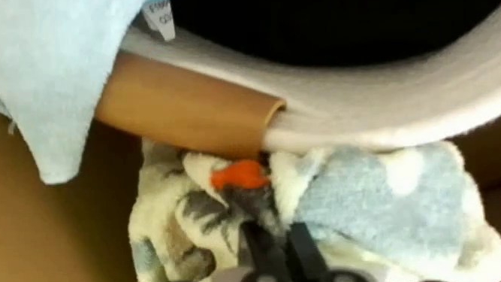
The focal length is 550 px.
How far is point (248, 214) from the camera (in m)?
0.169
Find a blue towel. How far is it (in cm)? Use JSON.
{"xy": [22, 2], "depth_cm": 20.7}
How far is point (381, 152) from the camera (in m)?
0.179
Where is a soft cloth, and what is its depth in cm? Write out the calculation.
Position in the image: (387, 205)
Edges: (130, 218), (483, 214)
Size in pixels = sqrt((483 - 130)^2 + (218 - 214)^2) = 353 px
Physical size ≈ 11.5 cm
Depth = focal length * physical size / size in pixels = 550 * 11.5 / 353 = 17.9 cm
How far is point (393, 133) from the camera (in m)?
0.179
